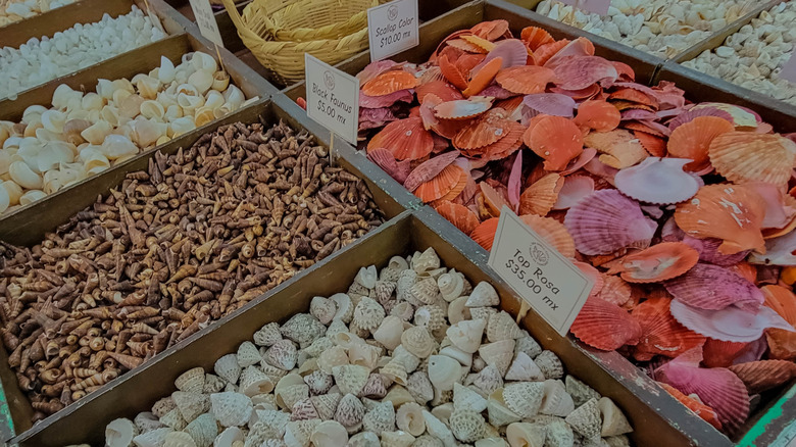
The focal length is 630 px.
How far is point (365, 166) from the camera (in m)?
0.53
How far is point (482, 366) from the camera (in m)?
0.41
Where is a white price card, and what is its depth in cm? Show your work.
Position in the image: (538, 272)
Edge pixels: (498, 222), (577, 315)
Size in pixels = sqrt((577 - 498)^2 + (315 - 222)^2) = 122 px
Physical size: about 7.1 cm
Distance from the camera = focal length * physical size / size in pixels = 630 * 7.1 / 122 = 36.7 cm
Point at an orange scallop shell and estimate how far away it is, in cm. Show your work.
Position in the image: (725, 217)
Edge pixels: (678, 205), (761, 226)
Size in pixels = sqrt((761 - 678)^2 + (226 - 205)^2) = 86 px
Physical size: about 5.9 cm
Distance from the camera = focal length * physical size / size in pixels = 630 * 5.9 / 86 = 43.2 cm
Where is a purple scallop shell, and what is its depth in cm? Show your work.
Position in the image: (714, 289)
Edge pixels: (664, 282), (764, 298)
Size in pixels = sqrt((764 - 664)^2 + (298 - 282)^2) = 101 px
Physical size: about 6.5 cm
Distance from the camera = focal length * physical size / size in pixels = 630 * 6.5 / 101 = 40.5 cm
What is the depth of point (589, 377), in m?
0.39
